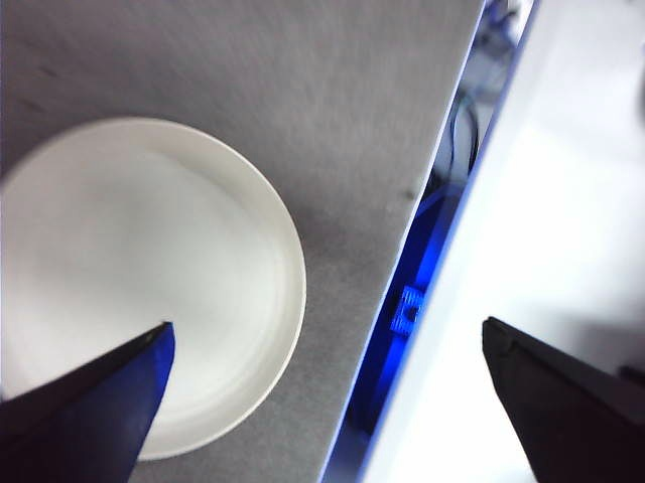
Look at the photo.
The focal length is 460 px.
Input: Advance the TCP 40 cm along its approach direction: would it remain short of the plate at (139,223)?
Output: no
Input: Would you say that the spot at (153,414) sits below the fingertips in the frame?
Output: yes
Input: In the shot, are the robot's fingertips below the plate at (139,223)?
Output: yes
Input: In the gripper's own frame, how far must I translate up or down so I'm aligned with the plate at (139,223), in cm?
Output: 2.0 cm down
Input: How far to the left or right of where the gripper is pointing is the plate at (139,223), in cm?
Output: 12.2 cm left
